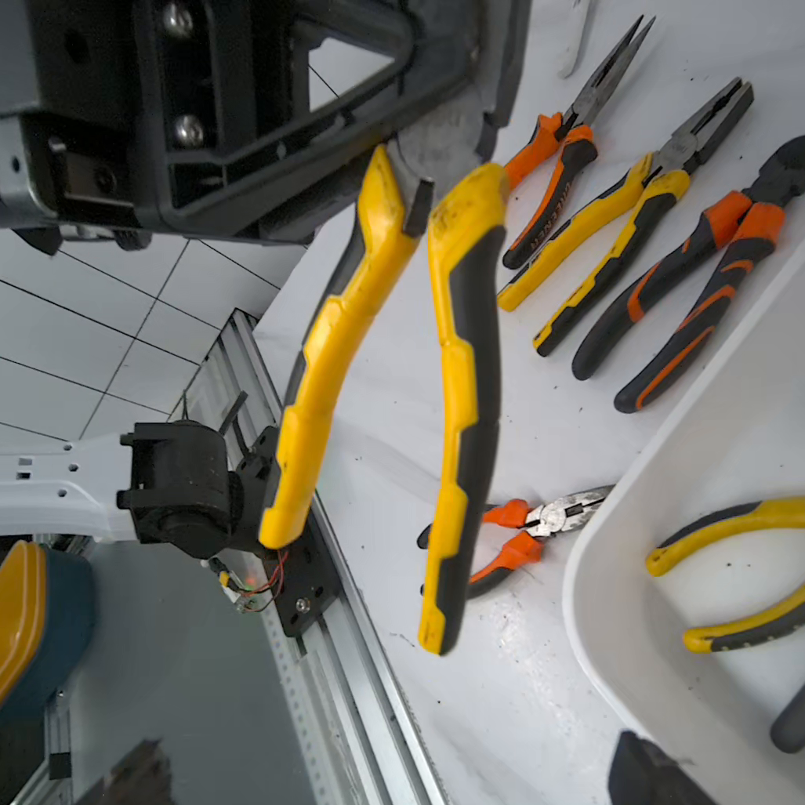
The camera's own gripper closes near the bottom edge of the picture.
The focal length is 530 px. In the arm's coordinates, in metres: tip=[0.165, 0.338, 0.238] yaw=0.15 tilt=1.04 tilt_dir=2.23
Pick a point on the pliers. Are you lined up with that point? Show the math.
Pliers: at (564, 132)
Where the gripper would land if lowered vertically: (686, 730)
Gap right in the image ≈ -0.009 m
Gap up in the image ≈ 0.374 m
Image right, in the arm's axes = (cos(yaw), sin(yaw)) = (cos(0.15), sin(0.15)) = (0.989, 0.149)
Image up, in the arm's axes = (-sin(yaw), cos(yaw)) = (-0.149, 0.989)
Move = gap right * image right + gap up * image up = -0.009 * (0.989, 0.149) + 0.374 * (-0.149, 0.989) = (-0.065, 0.369) m
Target = tip + move = (0.165, 0.338) + (-0.065, 0.369) = (0.100, 0.707) m
Distance to move = sqrt((-0.065)^2 + 0.369^2) = 0.375 m
Lined up (within 0.02 m)? 0.375 >= 0.02, so no
